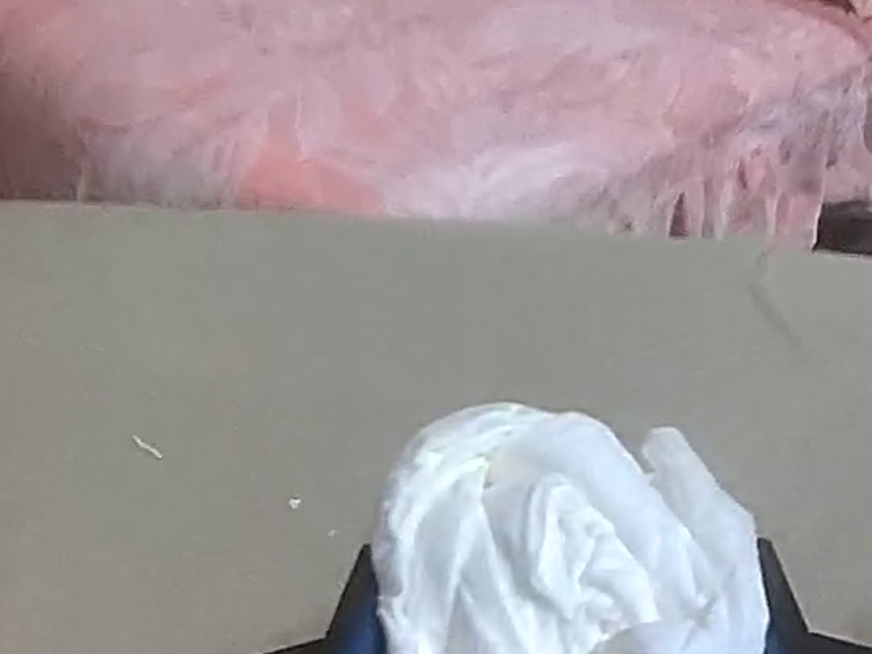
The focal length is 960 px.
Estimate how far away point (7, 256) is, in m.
0.34
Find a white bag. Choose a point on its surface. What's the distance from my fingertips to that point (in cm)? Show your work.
Where the fingertips would meet: pixel (561, 571), depth ≈ 13.1 cm
White bag: pixel (566, 598), depth ≈ 10.1 cm
Ahead = object depth − fingertip depth = 10.1 − 13.1 = -3.0 cm
Right of the fingertips ≈ 0.1 cm
Down from the fingertips ≈ -0.5 cm
Total distance = √(ahead² + right² + down²) = √((-3.0)² + 0.1² + (-0.5)²) = 3.0 cm
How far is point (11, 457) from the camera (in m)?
0.26
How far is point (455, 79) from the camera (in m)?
0.63
